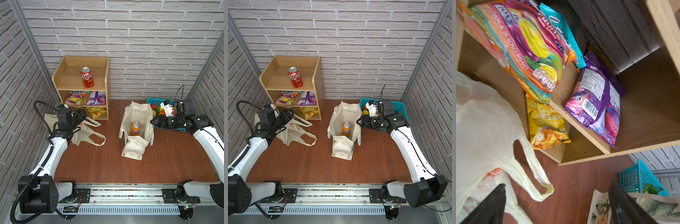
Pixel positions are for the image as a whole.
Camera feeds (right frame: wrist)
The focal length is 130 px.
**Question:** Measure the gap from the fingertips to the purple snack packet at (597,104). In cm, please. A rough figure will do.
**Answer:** 17 centimetres, roughly.

